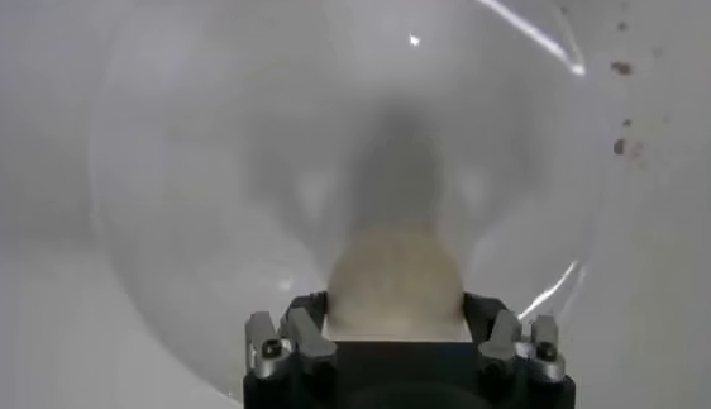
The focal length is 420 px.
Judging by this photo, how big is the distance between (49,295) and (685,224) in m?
0.422

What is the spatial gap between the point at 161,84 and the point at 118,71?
2.3cm

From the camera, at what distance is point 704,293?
11.16 inches

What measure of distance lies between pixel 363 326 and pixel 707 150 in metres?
0.274

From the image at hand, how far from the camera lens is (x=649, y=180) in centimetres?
28.2

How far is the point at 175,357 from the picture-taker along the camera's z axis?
0.266 m

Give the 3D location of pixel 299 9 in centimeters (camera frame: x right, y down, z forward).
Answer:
(-3.5, -12.3, 26.6)

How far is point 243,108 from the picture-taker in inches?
10.48

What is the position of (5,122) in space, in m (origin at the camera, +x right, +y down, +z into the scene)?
(-0.212, -0.050, 0.264)

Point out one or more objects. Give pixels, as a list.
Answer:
- bun (394, 280)

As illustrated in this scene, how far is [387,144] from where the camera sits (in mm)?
272

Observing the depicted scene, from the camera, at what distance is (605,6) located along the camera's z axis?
282 mm

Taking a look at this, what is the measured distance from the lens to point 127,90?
252 mm

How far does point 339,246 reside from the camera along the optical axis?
0.888ft

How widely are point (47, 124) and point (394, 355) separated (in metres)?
0.253
